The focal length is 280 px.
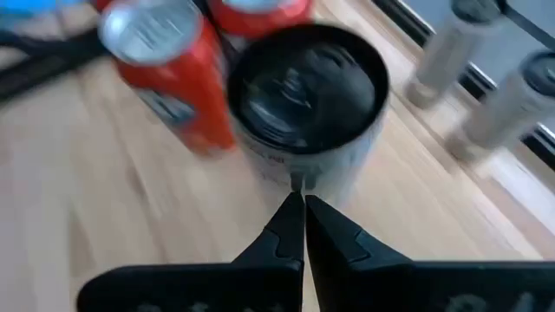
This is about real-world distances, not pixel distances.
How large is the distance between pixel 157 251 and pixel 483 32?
18.19 inches

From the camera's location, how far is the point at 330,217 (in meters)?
0.082

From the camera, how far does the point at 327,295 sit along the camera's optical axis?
7.4 centimetres

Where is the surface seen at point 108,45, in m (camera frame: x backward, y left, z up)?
(-0.155, 0.097, 0.062)

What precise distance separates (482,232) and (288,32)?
0.688 feet

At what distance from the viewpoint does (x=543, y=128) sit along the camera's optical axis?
382 millimetres

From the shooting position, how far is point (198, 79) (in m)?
0.166

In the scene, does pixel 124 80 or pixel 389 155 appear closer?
pixel 124 80

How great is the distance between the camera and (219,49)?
173 millimetres

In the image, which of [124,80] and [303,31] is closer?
[303,31]

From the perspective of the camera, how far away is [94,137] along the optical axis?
1.486 feet

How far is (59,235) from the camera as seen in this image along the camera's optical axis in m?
0.394

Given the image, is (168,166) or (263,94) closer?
(263,94)

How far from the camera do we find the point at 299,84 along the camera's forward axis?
0.126 metres

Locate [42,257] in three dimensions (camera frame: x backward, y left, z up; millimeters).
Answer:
(-383, 332, -139)

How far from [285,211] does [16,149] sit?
1.890ft

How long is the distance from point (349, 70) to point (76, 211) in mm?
449
